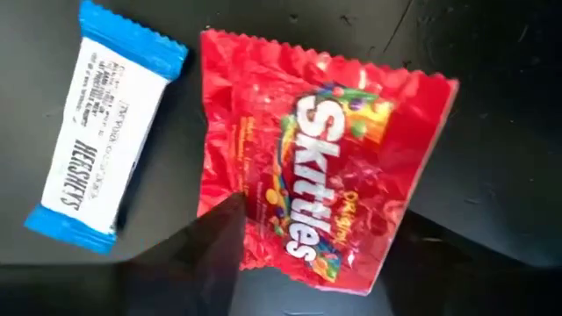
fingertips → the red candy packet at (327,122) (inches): 1.9
